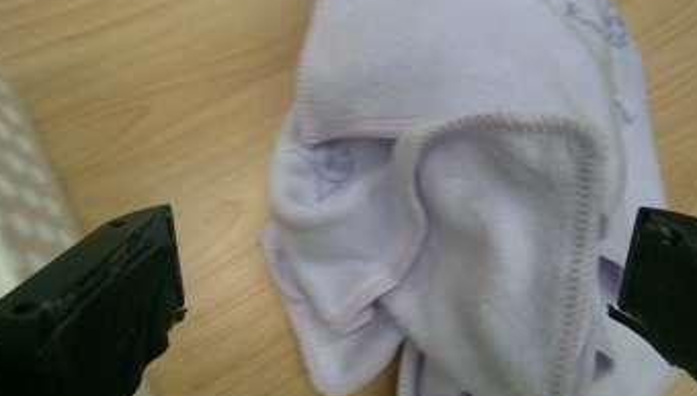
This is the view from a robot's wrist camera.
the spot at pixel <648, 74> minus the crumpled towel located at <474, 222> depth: 104 mm
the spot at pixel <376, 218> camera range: 180 mm
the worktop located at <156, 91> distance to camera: 217 mm
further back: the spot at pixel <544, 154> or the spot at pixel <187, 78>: the spot at pixel <187, 78>
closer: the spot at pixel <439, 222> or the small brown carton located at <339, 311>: small brown carton not visible
